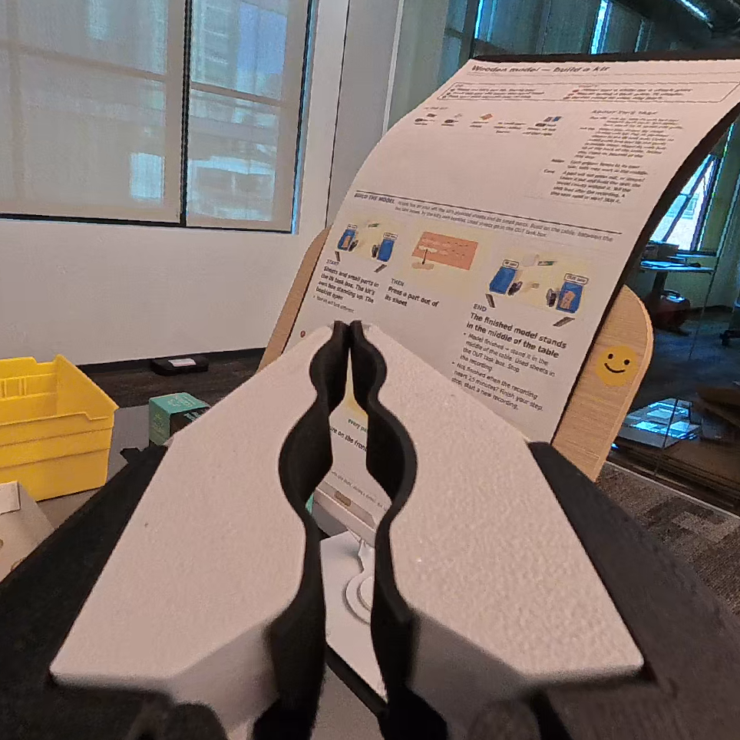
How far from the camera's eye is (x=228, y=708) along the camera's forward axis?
0.223ft

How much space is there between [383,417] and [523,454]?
0.023 metres

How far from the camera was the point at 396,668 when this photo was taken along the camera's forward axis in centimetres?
7.7

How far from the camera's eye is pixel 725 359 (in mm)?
4870

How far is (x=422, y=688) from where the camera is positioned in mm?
73

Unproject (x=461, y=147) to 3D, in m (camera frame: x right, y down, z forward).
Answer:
(0.073, -0.183, 0.510)

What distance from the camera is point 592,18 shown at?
5.051 m

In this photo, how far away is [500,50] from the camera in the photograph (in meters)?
4.487

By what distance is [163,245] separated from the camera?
10.448ft

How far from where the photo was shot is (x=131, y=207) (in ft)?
10.161

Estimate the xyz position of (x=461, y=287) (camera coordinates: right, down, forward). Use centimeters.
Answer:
(6.6, -6.1, 46.0)

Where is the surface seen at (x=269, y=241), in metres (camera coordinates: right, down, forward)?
(-0.603, -0.754, 3.613)

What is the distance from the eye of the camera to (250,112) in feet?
11.133
